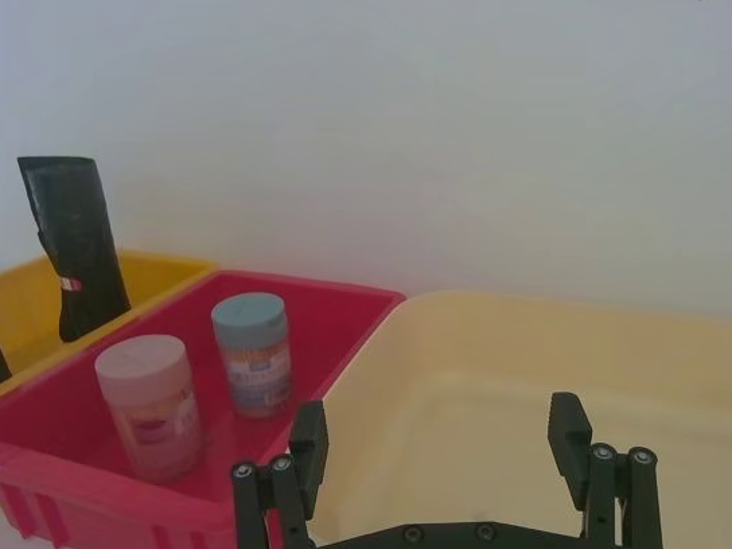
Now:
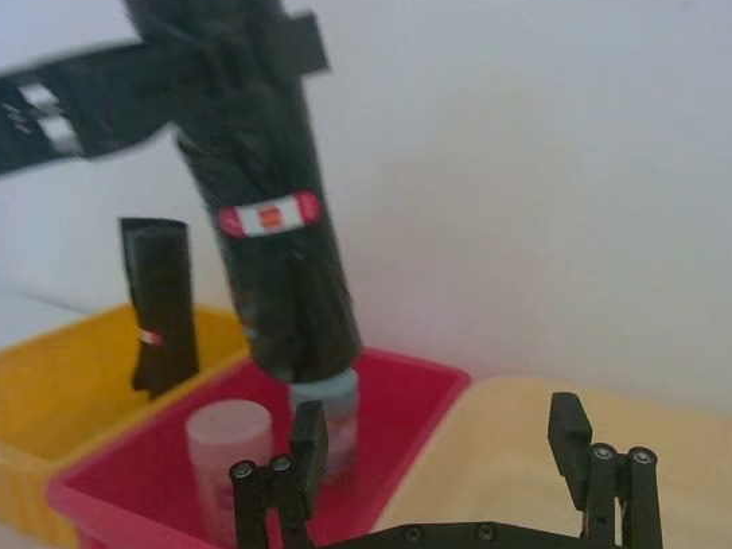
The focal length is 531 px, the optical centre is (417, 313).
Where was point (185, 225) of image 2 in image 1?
[92, 161]
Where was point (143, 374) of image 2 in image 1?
[66, 323]
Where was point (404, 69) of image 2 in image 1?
out of view
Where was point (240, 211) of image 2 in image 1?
moved
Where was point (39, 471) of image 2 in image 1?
out of view
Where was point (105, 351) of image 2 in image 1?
[26, 303]
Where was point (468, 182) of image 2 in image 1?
[391, 94]
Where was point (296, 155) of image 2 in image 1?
moved
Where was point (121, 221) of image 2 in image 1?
[21, 160]
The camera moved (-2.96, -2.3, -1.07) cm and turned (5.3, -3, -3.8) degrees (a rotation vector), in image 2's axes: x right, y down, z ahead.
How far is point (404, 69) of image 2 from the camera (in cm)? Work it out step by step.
Match in image 1: out of view, so can't triangulate
Depth by eye ≈ 40.0 cm
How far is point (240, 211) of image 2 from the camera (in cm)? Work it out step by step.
Match in image 1: it moved, so can't triangulate
Depth by eye ≈ 18.7 cm
